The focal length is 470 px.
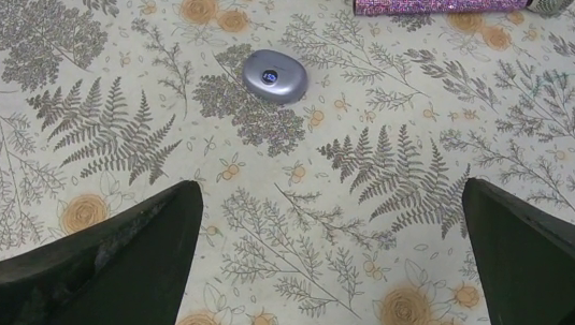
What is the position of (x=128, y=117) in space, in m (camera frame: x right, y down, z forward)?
(-0.151, -0.044, 0.460)

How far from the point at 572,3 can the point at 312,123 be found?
13.05 inches

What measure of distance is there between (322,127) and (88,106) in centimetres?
22.7

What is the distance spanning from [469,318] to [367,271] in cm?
9.3

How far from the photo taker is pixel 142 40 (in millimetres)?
488

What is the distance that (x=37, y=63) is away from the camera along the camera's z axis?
484 mm

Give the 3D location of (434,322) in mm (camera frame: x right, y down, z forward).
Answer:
(124, 134, 385)

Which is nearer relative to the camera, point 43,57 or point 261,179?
point 261,179

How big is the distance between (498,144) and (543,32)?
0.150 meters

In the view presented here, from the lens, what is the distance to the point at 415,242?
0.408 m

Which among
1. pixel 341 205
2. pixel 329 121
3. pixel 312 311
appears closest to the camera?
pixel 312 311

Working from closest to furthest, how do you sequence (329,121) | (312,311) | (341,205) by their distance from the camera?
(312,311)
(341,205)
(329,121)

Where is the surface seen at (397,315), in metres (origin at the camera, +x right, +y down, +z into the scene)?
(0.092, 0.128, 0.389)

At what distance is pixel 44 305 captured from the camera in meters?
0.076

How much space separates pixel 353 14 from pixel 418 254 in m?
0.260

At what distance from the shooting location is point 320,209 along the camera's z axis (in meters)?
0.421

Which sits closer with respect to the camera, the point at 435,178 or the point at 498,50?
the point at 435,178

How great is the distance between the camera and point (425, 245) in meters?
0.406

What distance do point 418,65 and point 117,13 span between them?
0.322 m

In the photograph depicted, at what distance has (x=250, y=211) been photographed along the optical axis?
42.4 cm

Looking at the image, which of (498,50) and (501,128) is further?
(498,50)

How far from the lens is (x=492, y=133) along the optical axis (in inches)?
17.22

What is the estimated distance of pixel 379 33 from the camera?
18.88 inches
